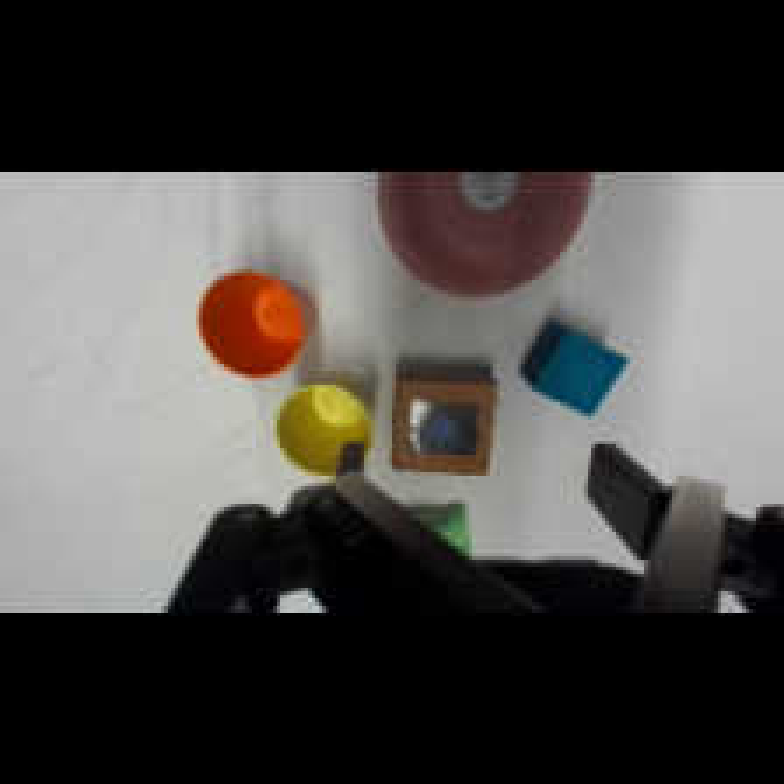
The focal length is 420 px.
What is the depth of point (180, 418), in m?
0.422
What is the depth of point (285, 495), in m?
0.443
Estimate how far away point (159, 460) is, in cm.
43.7
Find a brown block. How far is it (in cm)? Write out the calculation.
Location: (481, 397)
Edge pixels: (393, 427), (491, 427)
Size in the image = 491 - 393 = 98 px
Actual size ≈ 8.6 cm
Depth = focal length * actual size / size in the image = 420 * 8.6 / 98 = 36.9 cm
